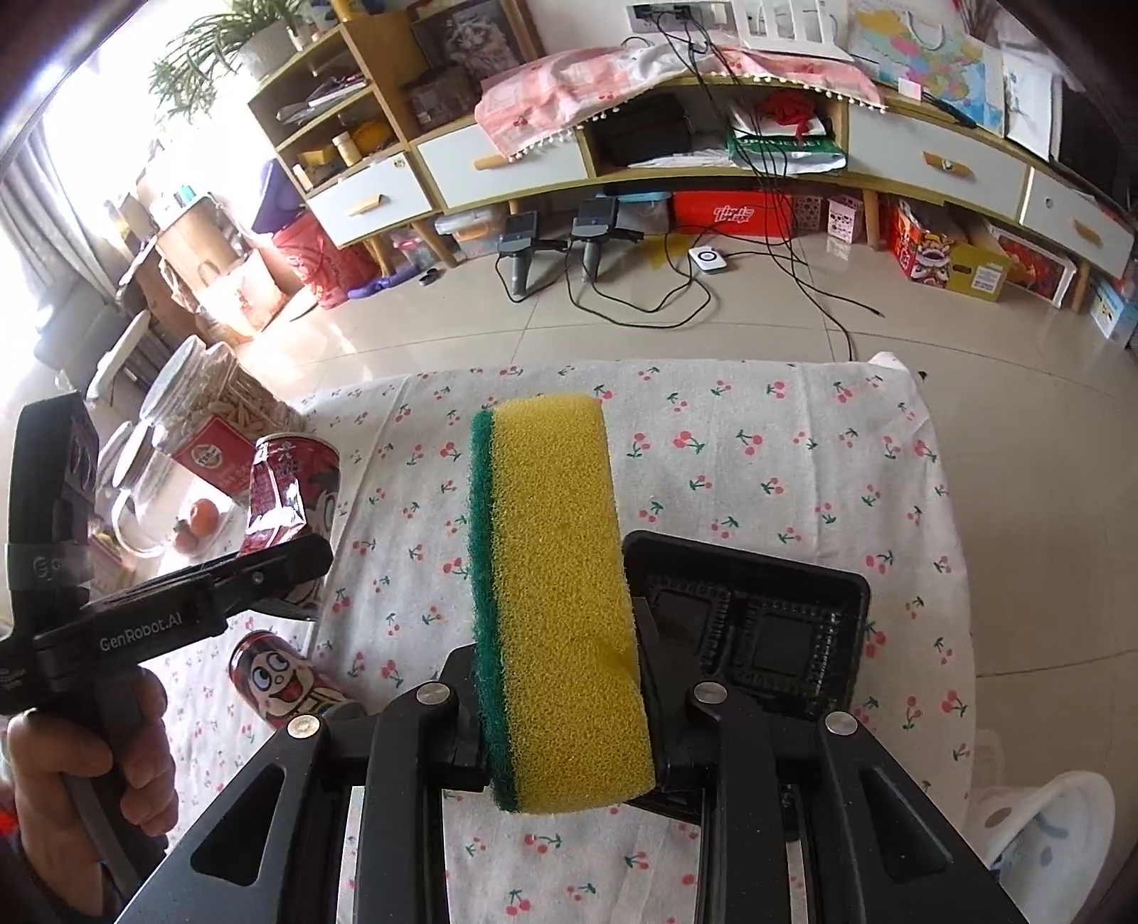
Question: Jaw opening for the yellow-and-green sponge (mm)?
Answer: 29 mm

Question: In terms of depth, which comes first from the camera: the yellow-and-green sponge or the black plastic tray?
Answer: The yellow-and-green sponge

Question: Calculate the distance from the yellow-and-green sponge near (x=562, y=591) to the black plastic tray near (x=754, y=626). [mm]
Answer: 141 mm

